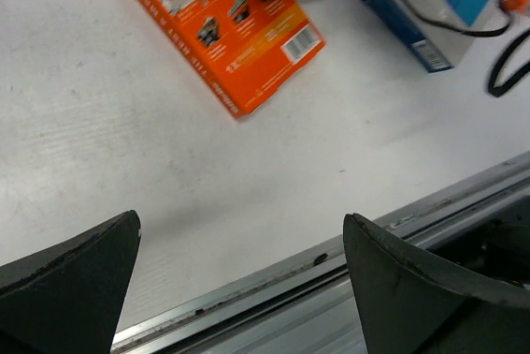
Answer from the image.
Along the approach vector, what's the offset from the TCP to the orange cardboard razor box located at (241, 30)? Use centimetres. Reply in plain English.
For the fingertips to be even with the orange cardboard razor box located at (241, 30), the arm must advance 18.2 centimetres.
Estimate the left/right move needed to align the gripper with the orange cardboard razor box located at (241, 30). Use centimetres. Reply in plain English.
The left/right gap between the gripper fingers and the orange cardboard razor box located at (241, 30) measures 0.8 centimetres left.
